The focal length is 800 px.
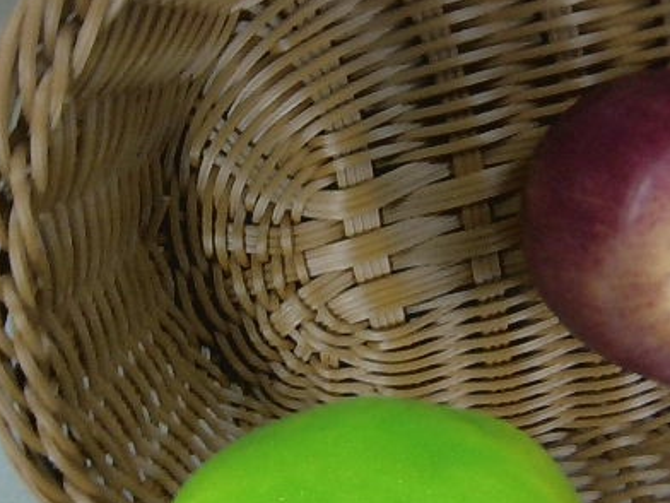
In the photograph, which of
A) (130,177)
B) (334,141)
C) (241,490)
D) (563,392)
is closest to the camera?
(241,490)

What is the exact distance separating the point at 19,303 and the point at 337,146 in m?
0.100

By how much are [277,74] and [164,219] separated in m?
0.053

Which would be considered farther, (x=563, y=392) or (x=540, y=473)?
(x=563, y=392)

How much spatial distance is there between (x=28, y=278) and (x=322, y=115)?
0.316 feet

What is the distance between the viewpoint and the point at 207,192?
0.751 feet

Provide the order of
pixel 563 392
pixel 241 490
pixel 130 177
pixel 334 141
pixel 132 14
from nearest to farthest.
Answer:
1. pixel 241 490
2. pixel 132 14
3. pixel 130 177
4. pixel 334 141
5. pixel 563 392

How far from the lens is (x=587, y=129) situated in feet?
0.645

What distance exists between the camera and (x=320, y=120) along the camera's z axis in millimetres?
226

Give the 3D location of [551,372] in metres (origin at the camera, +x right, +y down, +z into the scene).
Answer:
(0.068, 0.038, 0.251)

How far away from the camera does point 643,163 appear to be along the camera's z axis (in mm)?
175

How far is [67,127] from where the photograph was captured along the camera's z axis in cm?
16.9

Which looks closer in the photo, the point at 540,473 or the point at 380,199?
the point at 540,473

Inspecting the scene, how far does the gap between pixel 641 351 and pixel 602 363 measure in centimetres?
7.4

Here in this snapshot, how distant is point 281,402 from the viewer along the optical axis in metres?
0.251

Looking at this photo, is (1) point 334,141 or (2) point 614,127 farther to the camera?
(1) point 334,141

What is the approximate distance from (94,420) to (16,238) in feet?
0.176

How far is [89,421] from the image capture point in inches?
7.55

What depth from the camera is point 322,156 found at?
0.229 meters

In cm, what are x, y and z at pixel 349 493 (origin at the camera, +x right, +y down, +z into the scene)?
(0.2, 3.9, 12.8)

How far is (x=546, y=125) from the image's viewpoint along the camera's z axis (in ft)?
0.760

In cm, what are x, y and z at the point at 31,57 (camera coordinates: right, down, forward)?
(-6.0, -3.8, 15.4)

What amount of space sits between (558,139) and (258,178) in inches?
3.27
